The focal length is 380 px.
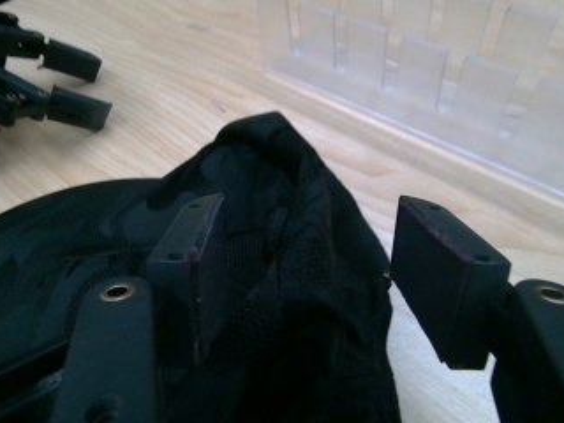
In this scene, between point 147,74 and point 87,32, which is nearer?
point 147,74

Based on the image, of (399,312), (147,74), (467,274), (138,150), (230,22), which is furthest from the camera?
(230,22)

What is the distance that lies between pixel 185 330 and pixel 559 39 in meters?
0.279

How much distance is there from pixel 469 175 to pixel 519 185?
29 millimetres

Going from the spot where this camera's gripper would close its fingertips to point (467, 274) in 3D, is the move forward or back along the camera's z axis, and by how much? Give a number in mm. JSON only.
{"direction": "back", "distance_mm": 38}

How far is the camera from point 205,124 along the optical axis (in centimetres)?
29.0

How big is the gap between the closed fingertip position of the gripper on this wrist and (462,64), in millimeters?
164

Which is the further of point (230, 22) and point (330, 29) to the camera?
point (230, 22)

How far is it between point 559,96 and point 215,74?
244mm

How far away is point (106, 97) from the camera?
0.317 m

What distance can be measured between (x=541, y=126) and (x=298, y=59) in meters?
0.169

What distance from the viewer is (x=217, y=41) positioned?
0.356m

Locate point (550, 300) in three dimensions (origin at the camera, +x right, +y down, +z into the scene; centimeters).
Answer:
(4.8, 1.6, 6.8)

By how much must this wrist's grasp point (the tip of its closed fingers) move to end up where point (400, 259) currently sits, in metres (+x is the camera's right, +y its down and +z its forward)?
(0.025, 0.007, -0.004)

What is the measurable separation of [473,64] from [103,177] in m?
0.243

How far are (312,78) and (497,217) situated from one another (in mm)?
164

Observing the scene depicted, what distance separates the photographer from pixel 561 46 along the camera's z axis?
0.776 feet

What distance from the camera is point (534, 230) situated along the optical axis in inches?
8.60

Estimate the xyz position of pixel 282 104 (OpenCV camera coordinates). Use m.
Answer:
(0.001, -0.083, 0.298)

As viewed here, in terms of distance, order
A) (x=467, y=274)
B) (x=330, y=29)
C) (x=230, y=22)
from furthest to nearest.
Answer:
(x=230, y=22), (x=330, y=29), (x=467, y=274)

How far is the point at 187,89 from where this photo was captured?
31.7 centimetres

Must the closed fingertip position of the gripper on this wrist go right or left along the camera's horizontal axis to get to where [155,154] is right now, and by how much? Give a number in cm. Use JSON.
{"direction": "left", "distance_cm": 9.9}

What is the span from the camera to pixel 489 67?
206mm

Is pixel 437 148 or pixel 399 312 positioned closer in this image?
pixel 399 312

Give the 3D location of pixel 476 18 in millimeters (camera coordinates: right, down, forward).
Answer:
(131, -130, 257)

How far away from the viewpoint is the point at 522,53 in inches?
9.96

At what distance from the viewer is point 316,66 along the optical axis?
285 millimetres
